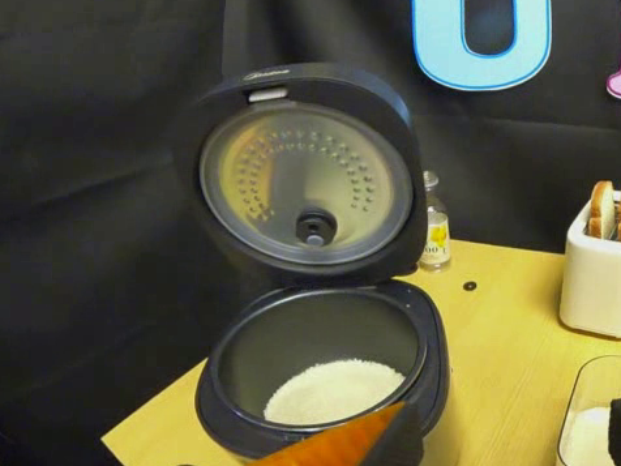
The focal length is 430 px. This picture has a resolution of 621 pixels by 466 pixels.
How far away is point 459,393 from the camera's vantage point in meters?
0.45

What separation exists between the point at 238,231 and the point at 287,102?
0.573 ft

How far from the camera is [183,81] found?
927 millimetres

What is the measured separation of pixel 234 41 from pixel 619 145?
3.044 feet

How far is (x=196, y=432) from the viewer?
47.8 cm

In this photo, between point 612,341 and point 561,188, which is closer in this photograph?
point 612,341

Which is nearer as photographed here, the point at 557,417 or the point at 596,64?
the point at 557,417

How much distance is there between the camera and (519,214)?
28.54 inches

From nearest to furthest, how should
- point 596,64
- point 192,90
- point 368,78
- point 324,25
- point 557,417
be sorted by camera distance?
point 368,78, point 557,417, point 596,64, point 324,25, point 192,90

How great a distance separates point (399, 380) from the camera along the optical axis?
0.41 metres

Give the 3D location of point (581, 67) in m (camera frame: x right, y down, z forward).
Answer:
(0.435, -0.336, 0.552)

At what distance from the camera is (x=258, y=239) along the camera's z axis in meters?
0.45

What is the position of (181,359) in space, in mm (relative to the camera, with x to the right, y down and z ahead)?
(-366, 348, 1009)

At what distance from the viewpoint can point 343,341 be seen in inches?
18.03

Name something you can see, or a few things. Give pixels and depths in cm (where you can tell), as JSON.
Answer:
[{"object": "white toaster", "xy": [613, 270], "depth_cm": 38.9}, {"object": "black rice cooker", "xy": [316, 354], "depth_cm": 46.9}, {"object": "small bottle", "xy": [436, 226]}]

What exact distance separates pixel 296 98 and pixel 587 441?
17.36 inches

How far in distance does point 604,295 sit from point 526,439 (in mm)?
230

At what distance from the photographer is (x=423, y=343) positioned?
332 millimetres
